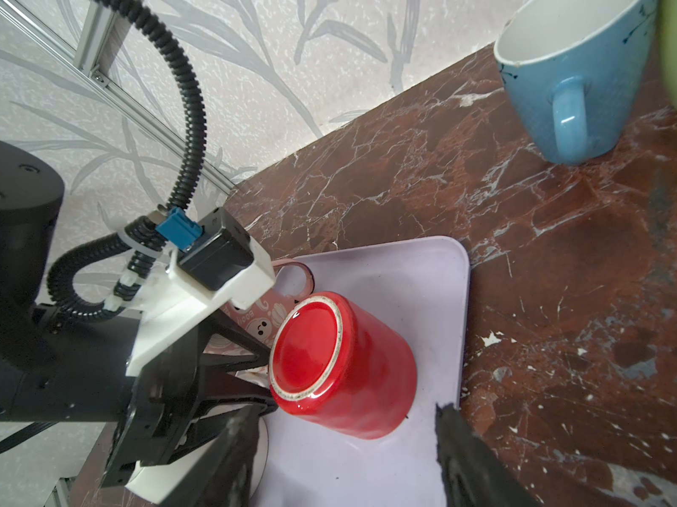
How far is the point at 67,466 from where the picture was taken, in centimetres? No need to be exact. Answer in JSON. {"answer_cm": 59}
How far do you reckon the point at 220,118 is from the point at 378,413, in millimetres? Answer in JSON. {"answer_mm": 721}
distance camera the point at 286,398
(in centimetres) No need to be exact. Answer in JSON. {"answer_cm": 19}
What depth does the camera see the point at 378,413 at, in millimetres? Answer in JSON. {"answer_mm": 200}
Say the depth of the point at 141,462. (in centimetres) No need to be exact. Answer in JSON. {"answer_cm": 17}
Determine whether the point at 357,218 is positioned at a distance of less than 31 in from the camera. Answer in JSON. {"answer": true}
